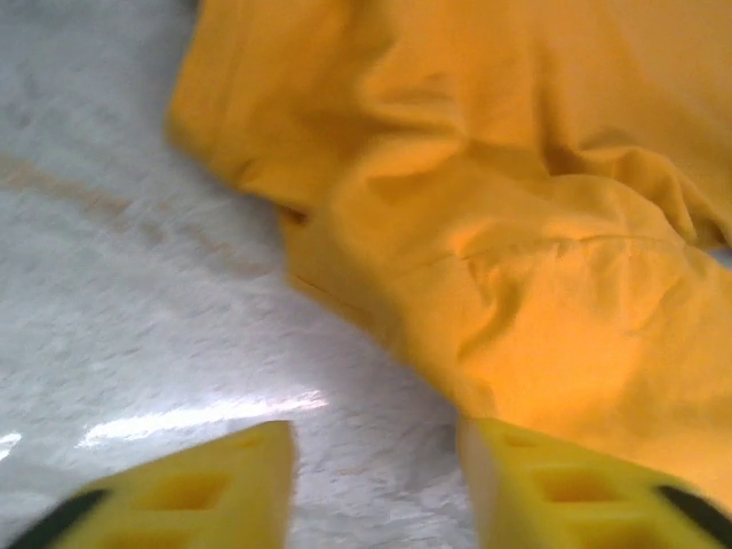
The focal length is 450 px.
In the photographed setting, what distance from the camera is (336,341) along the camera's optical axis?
0.629 feet

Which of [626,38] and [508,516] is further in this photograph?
[626,38]

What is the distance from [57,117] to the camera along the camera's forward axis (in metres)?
0.14

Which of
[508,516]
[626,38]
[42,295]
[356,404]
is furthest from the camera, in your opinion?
[626,38]

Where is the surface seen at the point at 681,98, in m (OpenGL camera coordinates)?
(0.184, 0.105, -0.264)

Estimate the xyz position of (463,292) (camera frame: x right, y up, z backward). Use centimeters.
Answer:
(2.6, -0.5, -12.9)

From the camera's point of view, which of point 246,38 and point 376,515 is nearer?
point 246,38

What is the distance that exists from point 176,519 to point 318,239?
9.0 centimetres

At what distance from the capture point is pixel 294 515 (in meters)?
0.19

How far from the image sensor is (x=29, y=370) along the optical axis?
0.477ft

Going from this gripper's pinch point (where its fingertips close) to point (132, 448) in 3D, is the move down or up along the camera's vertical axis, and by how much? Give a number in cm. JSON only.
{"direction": "down", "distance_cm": 2.8}

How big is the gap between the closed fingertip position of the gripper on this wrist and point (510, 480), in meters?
0.03

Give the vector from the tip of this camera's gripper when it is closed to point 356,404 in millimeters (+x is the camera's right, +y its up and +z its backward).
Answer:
(-8, -22, -106)

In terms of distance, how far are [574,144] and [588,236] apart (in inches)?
3.35

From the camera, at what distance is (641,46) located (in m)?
0.25

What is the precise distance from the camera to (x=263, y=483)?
0.07 meters

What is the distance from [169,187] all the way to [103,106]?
32mm

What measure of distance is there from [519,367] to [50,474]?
0.16 metres

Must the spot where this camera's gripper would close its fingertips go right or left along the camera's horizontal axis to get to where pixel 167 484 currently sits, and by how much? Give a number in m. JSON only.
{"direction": "left", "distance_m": 0.033}

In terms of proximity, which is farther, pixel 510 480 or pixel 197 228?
pixel 197 228

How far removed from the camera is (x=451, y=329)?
0.13 m

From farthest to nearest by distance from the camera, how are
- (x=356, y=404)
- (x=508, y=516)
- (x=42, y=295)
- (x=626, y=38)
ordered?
(x=626, y=38), (x=356, y=404), (x=42, y=295), (x=508, y=516)

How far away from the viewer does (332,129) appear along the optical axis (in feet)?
0.51

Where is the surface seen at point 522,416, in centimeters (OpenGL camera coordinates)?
(4.6, -4.3, -13.6)

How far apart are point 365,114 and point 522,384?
0.10 metres

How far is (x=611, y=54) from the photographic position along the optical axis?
0.23 meters

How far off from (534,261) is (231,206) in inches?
4.26
